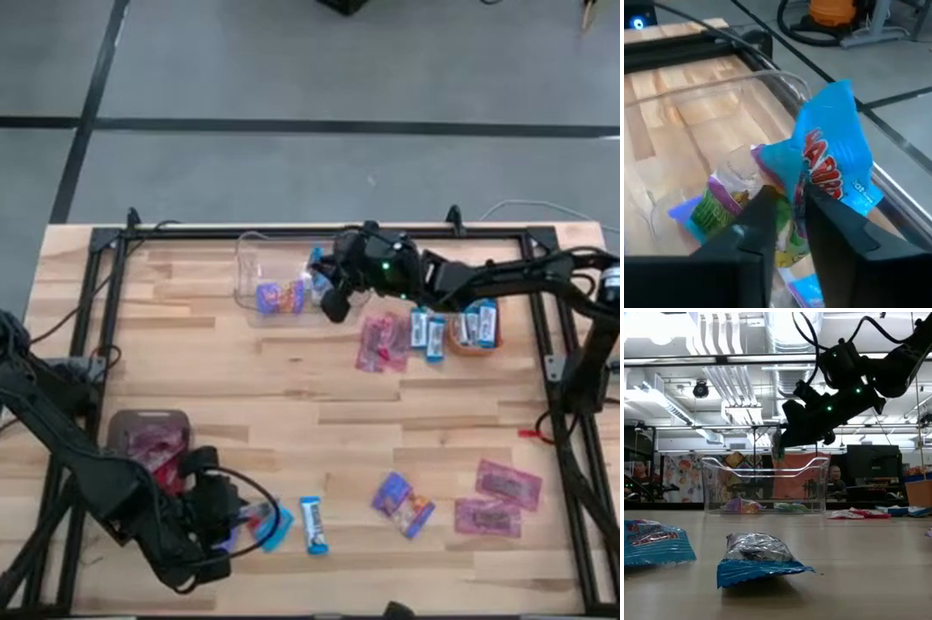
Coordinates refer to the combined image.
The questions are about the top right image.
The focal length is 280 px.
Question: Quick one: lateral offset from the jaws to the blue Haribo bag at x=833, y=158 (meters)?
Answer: right by 0.013 m

